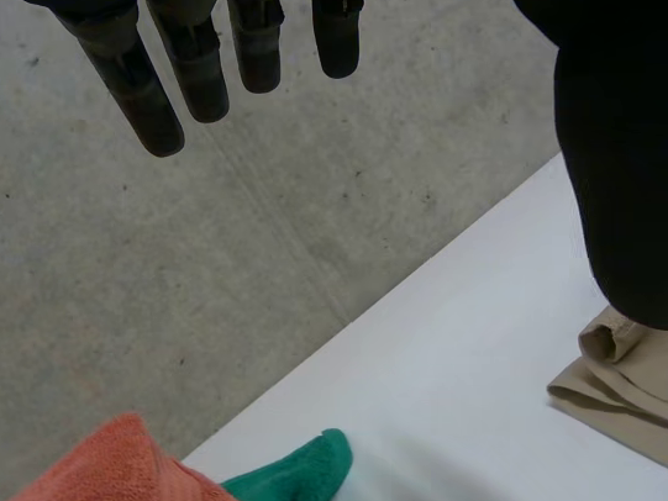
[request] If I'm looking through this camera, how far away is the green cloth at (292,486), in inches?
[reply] 12.4
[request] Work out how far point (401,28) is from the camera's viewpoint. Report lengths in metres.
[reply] 0.741
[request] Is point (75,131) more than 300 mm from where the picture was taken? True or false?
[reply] True
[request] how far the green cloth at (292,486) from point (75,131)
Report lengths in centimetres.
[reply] 49.5
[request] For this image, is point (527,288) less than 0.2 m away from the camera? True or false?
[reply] False
